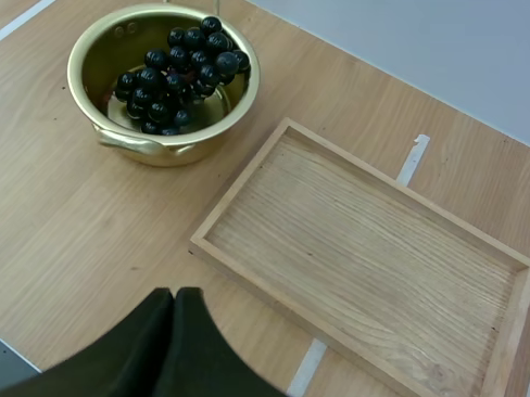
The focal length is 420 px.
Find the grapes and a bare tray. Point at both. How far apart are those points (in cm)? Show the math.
Grapes: at (177, 74), depth ≈ 38.7 cm
Bare tray: at (364, 251), depth ≈ 37.1 cm
Difference in the image plane ≈ 23.1 cm
Depth difference = 38.7 - 37.1 = 1.6 cm
Total distance = √(difference in the image plane² + depth difference²) = √(23.1² + 1.6²) = 23.2 cm
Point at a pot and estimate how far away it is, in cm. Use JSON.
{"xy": [129, 137], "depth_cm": 30.1}
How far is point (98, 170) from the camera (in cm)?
39.4
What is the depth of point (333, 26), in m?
0.485
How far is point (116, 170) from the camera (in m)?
0.396
